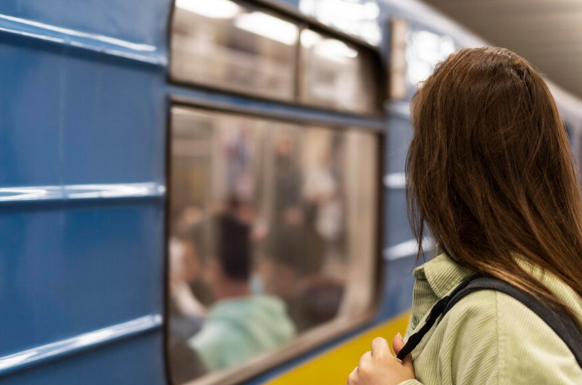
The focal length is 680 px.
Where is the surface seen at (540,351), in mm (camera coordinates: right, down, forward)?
(340, 216, 923)

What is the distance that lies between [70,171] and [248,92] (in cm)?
75

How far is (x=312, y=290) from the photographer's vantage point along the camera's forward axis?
14.6 feet

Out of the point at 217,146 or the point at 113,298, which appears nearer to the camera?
the point at 113,298

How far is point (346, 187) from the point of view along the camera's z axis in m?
3.41

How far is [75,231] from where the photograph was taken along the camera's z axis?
1.48 metres

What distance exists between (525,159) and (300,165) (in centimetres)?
408

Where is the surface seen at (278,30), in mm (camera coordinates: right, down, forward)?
(-45, -575, 2418)

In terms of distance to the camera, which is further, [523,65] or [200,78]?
[200,78]

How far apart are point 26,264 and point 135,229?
32 cm

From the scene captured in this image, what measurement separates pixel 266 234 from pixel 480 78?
4025mm

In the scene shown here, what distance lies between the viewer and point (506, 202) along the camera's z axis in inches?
41.7

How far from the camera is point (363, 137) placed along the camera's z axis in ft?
9.72

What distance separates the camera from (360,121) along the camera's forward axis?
2.73 meters

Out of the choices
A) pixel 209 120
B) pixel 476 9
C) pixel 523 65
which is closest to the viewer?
pixel 523 65

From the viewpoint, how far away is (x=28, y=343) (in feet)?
4.50

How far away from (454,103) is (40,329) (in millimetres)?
942

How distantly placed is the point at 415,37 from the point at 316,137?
87.0 inches

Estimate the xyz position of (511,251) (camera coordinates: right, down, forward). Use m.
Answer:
(0.34, 0.09, 1.05)

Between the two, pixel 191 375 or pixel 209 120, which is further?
pixel 209 120

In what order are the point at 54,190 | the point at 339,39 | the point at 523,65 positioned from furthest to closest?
the point at 339,39, the point at 54,190, the point at 523,65

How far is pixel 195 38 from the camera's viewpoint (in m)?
3.97

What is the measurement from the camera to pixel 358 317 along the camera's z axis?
288 centimetres
